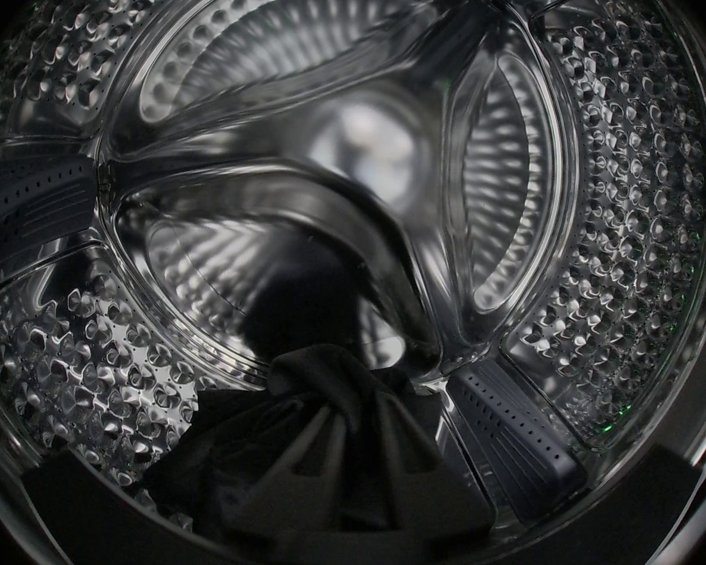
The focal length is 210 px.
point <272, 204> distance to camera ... 14.7 centimetres
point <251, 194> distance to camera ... 14.1 centimetres
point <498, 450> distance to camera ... 12.7 centimetres
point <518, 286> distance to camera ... 21.0 centimetres
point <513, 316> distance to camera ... 21.3 centimetres
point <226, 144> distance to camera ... 12.0 centimetres
